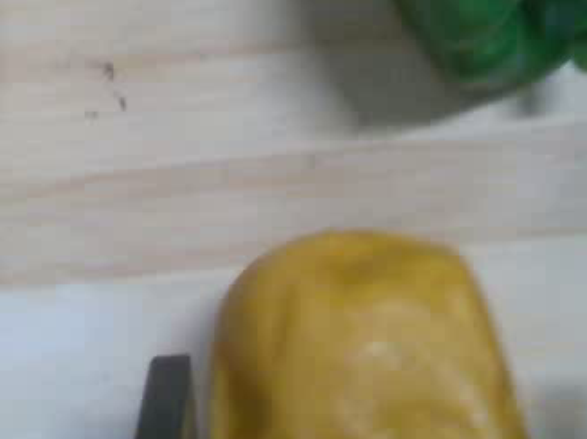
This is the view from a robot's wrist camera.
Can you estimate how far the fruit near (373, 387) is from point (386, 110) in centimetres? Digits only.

7.1

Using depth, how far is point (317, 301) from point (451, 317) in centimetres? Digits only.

2.4

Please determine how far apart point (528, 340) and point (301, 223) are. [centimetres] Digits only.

5.4

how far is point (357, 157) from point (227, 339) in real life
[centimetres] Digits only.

5.3

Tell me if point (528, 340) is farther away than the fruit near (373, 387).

Yes.

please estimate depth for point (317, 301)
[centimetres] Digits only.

20.4

